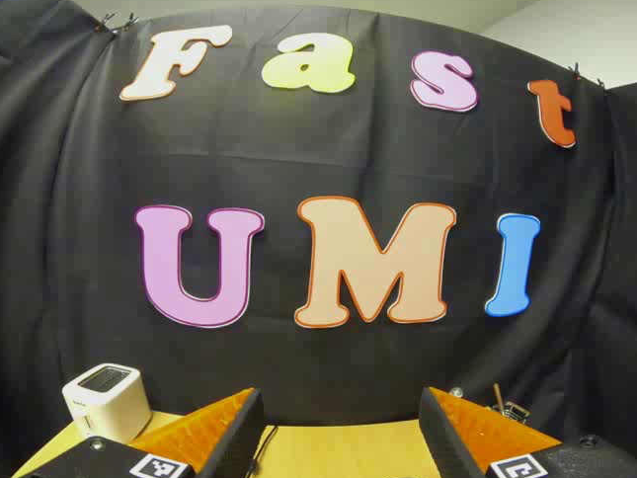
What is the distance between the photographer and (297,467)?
515 mm

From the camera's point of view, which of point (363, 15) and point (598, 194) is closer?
point (598, 194)

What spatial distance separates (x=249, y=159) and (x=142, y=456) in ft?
2.269

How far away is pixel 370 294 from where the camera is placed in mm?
674

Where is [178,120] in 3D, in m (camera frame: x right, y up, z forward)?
(-0.352, 0.333, 0.679)

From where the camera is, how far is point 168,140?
0.678 meters

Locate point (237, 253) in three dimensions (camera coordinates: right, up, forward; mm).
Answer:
(-179, -35, 679)

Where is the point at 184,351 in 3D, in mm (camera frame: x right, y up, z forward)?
(-337, -307, 683)

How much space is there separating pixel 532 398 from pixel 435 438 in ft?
3.021

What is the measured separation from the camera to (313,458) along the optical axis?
554 millimetres

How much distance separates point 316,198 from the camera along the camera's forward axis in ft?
2.242

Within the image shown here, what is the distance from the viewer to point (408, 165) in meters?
0.687

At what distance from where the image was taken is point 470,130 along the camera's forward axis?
0.686 meters

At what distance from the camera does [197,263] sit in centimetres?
68.7

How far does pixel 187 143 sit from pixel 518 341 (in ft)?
3.395

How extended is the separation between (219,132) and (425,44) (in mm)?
629

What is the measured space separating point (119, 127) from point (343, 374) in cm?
91.7

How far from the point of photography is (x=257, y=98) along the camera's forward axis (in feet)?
2.270

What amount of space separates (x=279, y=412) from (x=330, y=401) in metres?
0.135
